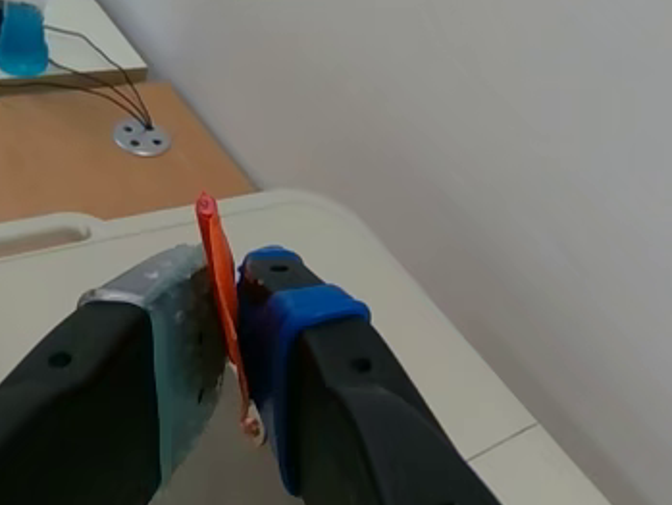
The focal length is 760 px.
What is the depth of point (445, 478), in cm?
7.0
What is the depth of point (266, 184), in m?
0.952
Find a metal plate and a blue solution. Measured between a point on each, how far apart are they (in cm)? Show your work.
Metal plate: at (137, 139), depth ≈ 96.1 cm
Blue solution: at (22, 53), depth ≈ 96.2 cm
Gap across the image ≈ 18.7 cm
Depth gap = 96.2 − 96.1 = 0.1 cm
Distance = √(gap across the image² + depth gap²) = √(18.7² + 0.1²) = 18.7 cm
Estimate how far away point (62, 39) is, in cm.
105.3
